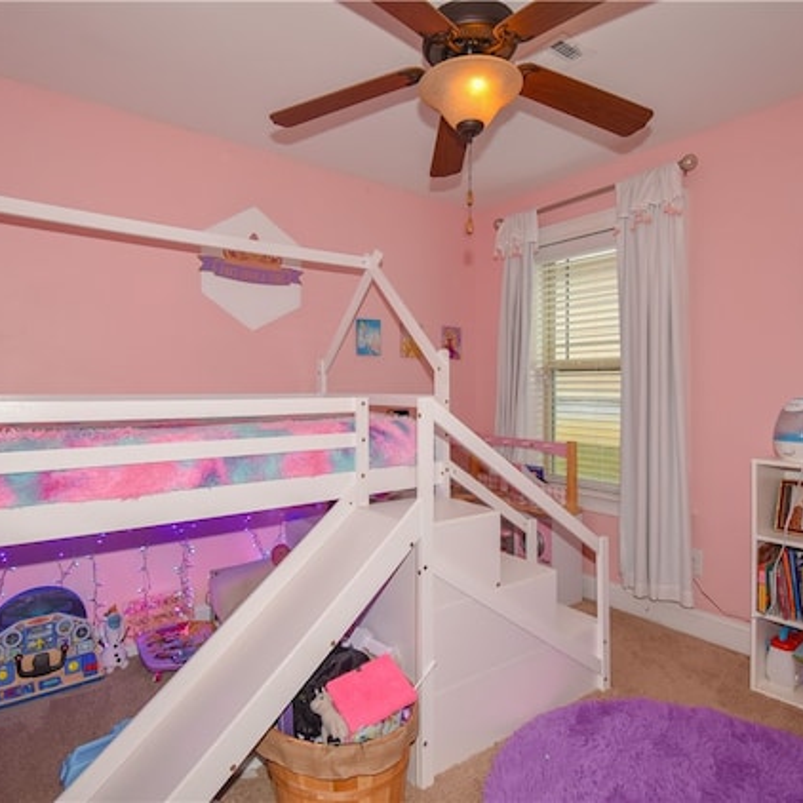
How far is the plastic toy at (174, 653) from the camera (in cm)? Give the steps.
Edge pixels: (140, 661), (215, 625)
Actual size ≈ 40.0 cm
Size in the image = √((215 − 140)² + (661 − 625)²) = 83 px
Focal length ≈ 570 px
Depth = focal length × actual size / size in the image = 570 × 40.0 / 83 = 274.7 cm
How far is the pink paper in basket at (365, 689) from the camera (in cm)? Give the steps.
Edge pixels: (337, 714), (408, 677)
Actual size ≈ 24.2 cm
Size in the image = √((408 − 337)² + (714 − 677)²) = 80 px
Depth = focal length × actual size / size in the image = 570 × 24.2 / 80 = 172.4 cm
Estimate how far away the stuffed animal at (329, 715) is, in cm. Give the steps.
Edge pixels: (316, 691), (346, 743)
Actual size ≈ 17.8 cm
Size in the image = √((346 − 316)² + (743 − 691)²) = 60 px
Depth = focal length × actual size / size in the image = 570 × 17.8 / 60 = 169.1 cm
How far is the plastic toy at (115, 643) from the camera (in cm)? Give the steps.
Edge pixels: (110, 606), (116, 669)
Actual size ≈ 29.9 cm
Size in the image = √((116 − 110)² + (669 − 606)²) = 63 px
Depth = focal length × actual size / size in the image = 570 × 29.9 / 63 = 270.5 cm
